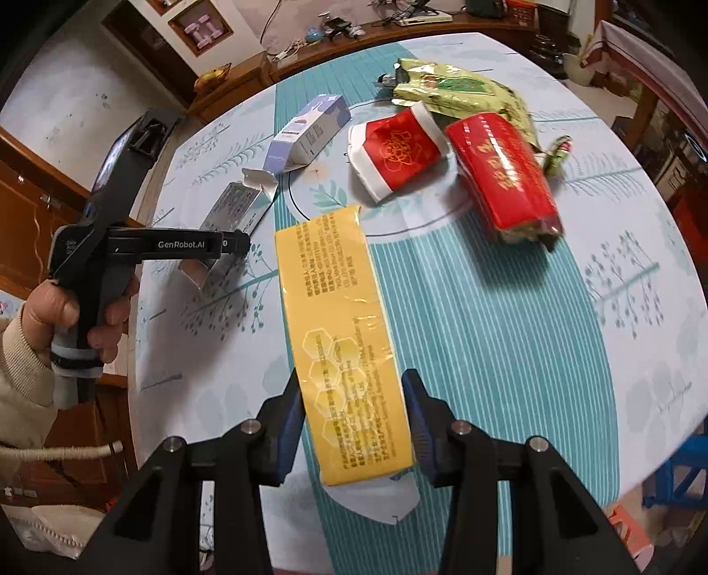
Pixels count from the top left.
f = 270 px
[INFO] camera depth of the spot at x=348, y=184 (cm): 22.2
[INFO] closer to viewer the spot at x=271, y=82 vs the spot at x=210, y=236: spot at x=210, y=236
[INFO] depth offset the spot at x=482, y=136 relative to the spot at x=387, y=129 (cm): -4.7
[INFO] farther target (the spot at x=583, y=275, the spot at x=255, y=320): spot at x=255, y=320
